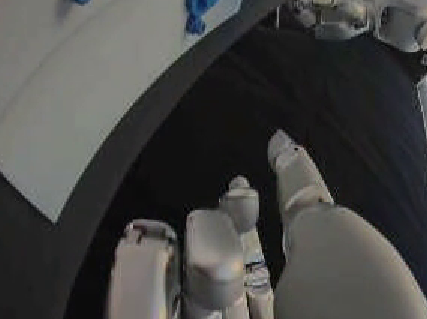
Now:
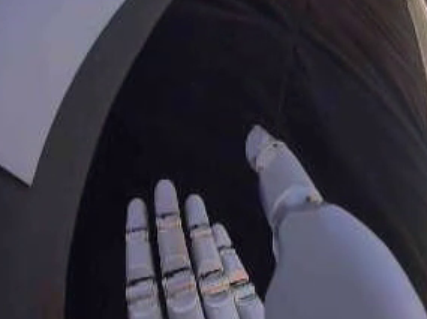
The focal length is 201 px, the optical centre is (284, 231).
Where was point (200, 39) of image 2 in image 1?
[223, 108]
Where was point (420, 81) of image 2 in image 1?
[424, 169]
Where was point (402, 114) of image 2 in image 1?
[404, 202]
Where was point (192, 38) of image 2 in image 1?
[216, 105]
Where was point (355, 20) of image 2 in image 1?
[367, 108]
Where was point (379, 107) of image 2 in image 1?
[383, 195]
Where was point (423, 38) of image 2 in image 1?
out of view
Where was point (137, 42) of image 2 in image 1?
[165, 114]
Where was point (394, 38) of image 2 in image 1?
[403, 127]
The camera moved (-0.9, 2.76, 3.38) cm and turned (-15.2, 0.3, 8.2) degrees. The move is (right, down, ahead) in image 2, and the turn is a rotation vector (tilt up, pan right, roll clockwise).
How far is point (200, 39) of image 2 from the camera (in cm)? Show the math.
Same point in image 1: (223, 108)
Lens distortion: too large to triangulate
Depth ~ 58.6 cm
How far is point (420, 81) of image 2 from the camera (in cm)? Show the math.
Same point in image 1: (424, 169)
Lens distortion: too large to triangulate
Depth ~ 133.7 cm
